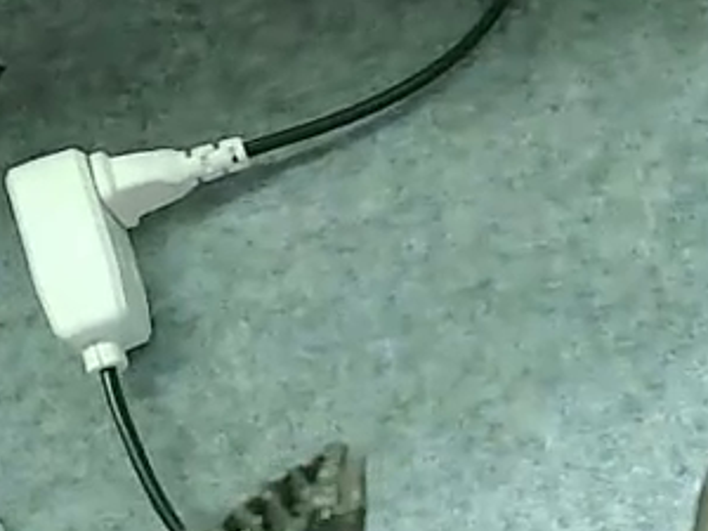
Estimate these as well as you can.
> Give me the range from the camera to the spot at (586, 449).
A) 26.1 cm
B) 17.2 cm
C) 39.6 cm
A
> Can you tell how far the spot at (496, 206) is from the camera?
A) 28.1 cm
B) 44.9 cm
A
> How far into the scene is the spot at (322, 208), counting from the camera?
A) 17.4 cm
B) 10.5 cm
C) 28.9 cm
C
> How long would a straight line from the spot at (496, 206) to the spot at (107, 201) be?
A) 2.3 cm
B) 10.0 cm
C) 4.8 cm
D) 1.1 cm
B
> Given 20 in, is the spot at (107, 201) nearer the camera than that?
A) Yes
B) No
A
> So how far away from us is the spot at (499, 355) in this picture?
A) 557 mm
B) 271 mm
B
